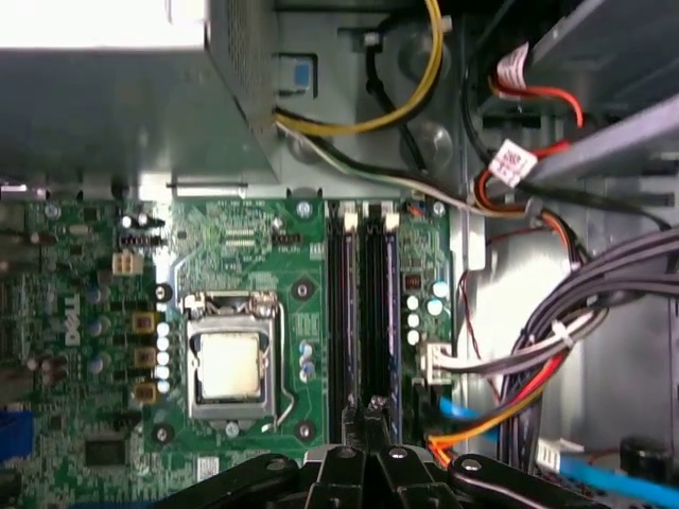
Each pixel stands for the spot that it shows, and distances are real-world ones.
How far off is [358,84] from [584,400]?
0.753ft

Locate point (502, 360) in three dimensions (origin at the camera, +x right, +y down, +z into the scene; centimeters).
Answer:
(7.1, 4.3, 18.2)

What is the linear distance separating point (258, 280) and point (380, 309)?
6.6 cm

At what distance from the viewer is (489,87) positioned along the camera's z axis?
0.209m

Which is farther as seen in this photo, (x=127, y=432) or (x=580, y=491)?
(x=127, y=432)

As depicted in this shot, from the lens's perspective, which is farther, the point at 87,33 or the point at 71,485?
the point at 71,485

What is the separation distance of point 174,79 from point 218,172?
0.346ft

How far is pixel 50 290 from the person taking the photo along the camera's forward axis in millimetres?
219

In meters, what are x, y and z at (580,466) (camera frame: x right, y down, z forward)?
(0.113, 0.096, 0.194)

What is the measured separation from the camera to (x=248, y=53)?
13.2 centimetres

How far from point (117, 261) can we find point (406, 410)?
16.7 centimetres

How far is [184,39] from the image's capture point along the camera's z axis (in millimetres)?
83

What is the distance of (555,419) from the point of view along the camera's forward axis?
24.9 centimetres

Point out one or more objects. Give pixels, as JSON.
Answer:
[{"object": "orange cable", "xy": [499, 419]}]

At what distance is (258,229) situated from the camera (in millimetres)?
224

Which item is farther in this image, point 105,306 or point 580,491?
point 105,306

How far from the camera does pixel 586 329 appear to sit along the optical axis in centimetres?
17.1

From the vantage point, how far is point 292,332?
0.224 m
